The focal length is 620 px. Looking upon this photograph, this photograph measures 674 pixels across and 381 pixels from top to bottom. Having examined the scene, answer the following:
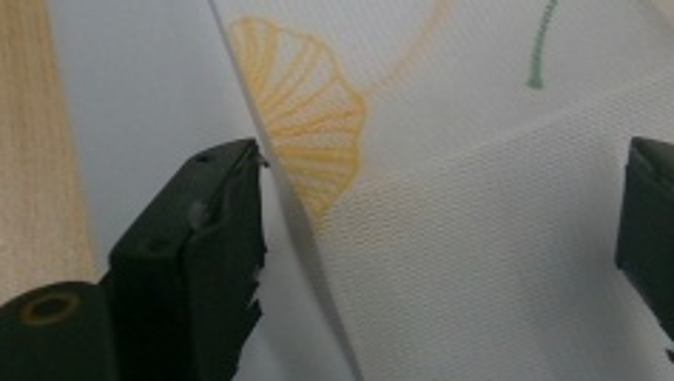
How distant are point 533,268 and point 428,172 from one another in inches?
0.97

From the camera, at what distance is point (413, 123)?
4.39 inches

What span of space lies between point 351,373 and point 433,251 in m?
0.025

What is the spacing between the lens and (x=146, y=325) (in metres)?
0.067

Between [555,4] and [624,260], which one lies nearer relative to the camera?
[624,260]

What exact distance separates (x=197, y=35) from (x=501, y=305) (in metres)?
0.075

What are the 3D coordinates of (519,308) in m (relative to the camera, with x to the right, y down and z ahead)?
(0.031, 0.020, 0.105)

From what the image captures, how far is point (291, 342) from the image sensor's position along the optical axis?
0.105 m

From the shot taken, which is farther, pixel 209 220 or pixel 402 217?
pixel 402 217

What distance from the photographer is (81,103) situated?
11.9cm

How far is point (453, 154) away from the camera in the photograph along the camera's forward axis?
10.9 cm

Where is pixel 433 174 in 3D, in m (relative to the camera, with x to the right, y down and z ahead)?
(0.017, -0.003, 0.109)

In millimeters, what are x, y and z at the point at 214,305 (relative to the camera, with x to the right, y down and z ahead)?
(-14, 13, 73)

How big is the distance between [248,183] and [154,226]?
0.059ft

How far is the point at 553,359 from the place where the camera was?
4.07 inches

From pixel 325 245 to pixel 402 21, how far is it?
4.5 centimetres

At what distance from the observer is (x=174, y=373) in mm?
68

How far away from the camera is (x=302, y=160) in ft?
0.366

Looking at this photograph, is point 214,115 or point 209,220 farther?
point 214,115

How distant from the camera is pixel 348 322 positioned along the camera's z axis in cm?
10.6

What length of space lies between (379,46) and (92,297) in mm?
70
